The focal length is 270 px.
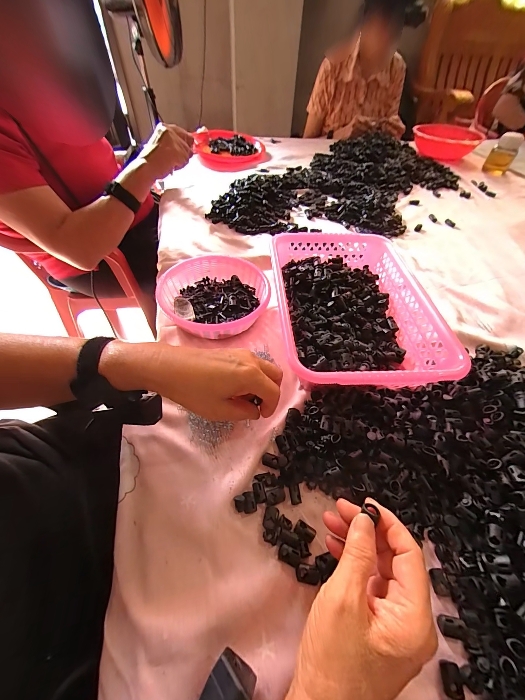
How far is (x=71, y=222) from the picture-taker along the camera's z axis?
0.49m

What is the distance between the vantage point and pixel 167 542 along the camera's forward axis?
25.8cm

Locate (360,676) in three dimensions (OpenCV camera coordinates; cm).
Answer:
(5.6, 18.7, 15.6)

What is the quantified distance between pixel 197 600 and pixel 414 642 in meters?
0.17

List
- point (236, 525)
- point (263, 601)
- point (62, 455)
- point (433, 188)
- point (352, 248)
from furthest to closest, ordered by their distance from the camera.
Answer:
point (433, 188) → point (352, 248) → point (62, 455) → point (236, 525) → point (263, 601)

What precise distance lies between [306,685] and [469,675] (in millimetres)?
153

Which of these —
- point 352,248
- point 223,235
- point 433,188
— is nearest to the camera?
point 352,248

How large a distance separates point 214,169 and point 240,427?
82.6 centimetres

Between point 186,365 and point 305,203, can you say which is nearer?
point 186,365

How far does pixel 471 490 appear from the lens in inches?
10.74

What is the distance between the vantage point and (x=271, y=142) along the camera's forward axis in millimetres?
1029

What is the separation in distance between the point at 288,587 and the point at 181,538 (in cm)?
10.7

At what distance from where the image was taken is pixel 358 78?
3.609ft

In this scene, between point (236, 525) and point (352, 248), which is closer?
point (236, 525)

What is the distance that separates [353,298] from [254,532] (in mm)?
352

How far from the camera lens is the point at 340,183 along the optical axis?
76.1cm

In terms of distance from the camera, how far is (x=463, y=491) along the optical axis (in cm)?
27.9

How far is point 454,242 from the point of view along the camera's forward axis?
640 millimetres

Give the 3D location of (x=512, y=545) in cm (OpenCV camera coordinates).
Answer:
(22.6, 17.6, 24.6)

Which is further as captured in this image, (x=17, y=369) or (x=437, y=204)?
(x=437, y=204)

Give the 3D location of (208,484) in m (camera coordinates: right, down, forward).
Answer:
(-0.058, 0.144, 0.291)

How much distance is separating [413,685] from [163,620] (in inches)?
7.87

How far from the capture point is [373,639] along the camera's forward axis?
164mm
